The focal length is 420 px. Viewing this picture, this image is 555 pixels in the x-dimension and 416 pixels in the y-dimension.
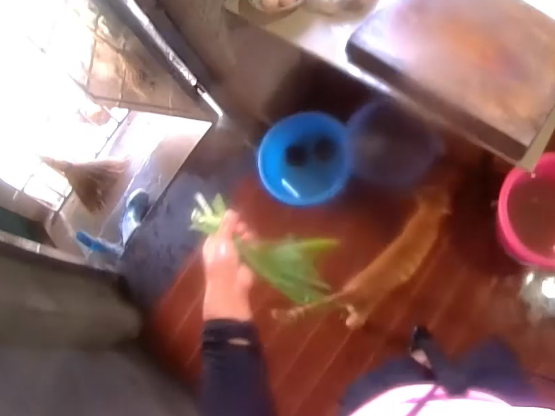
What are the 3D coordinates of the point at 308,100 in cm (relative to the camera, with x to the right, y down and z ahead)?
(10.4, -37.4, 143.4)

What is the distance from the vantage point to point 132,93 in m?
2.089

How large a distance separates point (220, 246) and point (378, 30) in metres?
0.507

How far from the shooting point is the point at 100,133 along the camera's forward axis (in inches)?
82.68

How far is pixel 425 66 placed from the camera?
672mm

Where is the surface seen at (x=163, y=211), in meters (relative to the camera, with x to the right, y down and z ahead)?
(-0.468, 0.027, 1.670)

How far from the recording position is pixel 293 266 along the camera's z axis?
0.524 m

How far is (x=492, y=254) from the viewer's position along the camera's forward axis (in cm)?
120.1

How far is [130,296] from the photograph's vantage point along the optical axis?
1.551 metres

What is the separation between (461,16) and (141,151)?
5.657ft

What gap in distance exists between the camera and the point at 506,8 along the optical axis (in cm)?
65.4

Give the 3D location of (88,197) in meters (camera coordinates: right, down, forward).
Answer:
(-1.030, -0.013, 2.096)

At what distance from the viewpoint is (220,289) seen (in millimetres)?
490

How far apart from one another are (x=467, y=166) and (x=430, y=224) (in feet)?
0.821

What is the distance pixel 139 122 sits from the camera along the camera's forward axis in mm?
2210
